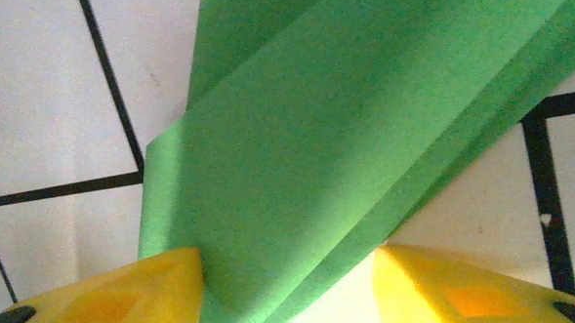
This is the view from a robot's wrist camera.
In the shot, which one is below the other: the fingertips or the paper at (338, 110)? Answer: the fingertips
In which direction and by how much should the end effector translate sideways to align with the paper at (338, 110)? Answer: 1.0 cm to the right
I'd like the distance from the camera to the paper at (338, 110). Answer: 7.9 cm
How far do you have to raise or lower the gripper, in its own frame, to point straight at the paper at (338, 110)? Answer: 4.0 cm up
